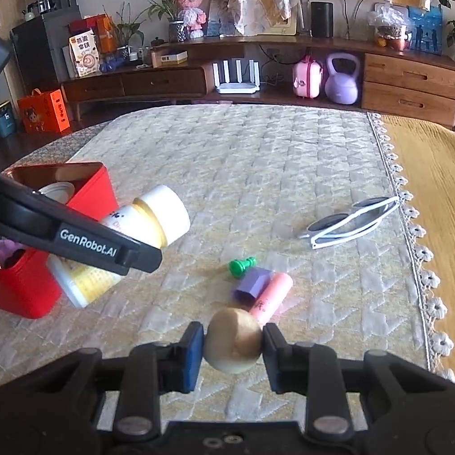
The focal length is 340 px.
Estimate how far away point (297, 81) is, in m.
1.500
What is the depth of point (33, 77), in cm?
197.7
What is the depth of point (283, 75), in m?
1.765
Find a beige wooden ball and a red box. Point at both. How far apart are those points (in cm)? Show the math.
Beige wooden ball: pixel (232, 343), depth ~ 12.5 cm
Red box: pixel (25, 288), depth ~ 24.9 cm
Offset across the image ~ 18.0 cm
Depth offset = 24.9 - 12.5 = 12.4 cm
Distance = sqrt(offset across the image**2 + depth offset**2) = sqrt(18.0**2 + 12.4**2) = 21.9 cm
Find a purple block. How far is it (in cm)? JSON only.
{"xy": [254, 280], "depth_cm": 26.7}
